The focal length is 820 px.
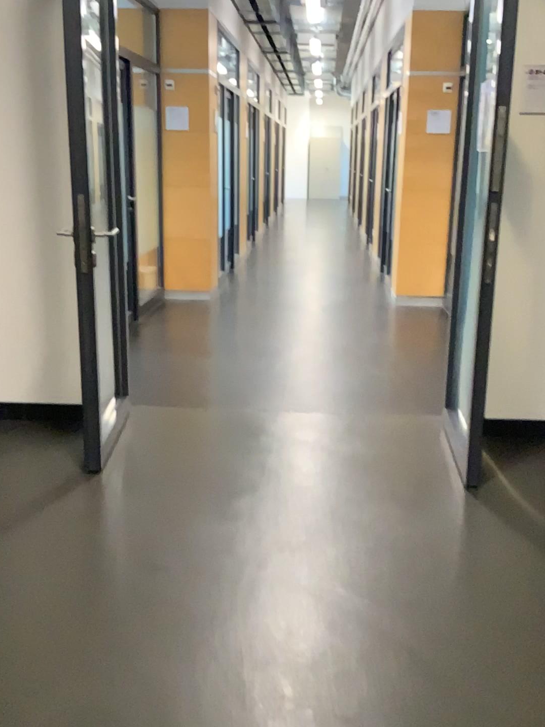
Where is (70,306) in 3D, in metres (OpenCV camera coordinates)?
(-1.02, -0.29, 4.12)

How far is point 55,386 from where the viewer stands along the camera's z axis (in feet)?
13.9

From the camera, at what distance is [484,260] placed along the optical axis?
385 cm

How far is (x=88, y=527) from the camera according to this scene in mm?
3111

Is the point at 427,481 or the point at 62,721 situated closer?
the point at 62,721

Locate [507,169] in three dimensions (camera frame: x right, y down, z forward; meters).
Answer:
(1.12, -0.93, 3.89)

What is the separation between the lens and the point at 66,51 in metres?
3.80

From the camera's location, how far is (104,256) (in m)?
4.13

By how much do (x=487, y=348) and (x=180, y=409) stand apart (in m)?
1.69

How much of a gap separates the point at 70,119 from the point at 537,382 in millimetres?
2615

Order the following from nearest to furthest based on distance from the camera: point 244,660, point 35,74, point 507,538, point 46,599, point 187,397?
1. point 244,660
2. point 46,599
3. point 507,538
4. point 35,74
5. point 187,397

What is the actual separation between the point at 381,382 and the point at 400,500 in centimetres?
163

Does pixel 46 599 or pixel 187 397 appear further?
pixel 187 397

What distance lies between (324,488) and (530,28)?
7.46 ft

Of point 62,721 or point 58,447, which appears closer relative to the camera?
point 62,721

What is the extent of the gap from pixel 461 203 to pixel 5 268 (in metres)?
2.31

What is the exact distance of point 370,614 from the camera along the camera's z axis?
8.39ft

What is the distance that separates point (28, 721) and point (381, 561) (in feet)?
4.29

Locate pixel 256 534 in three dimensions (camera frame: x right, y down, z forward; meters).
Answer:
(-0.06, 0.64, 3.07)

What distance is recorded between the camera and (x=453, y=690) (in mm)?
2206

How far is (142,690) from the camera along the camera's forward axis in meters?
2.19

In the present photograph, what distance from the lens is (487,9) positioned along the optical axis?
3.69 metres

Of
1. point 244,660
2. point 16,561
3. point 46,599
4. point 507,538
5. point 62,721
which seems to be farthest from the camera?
point 507,538
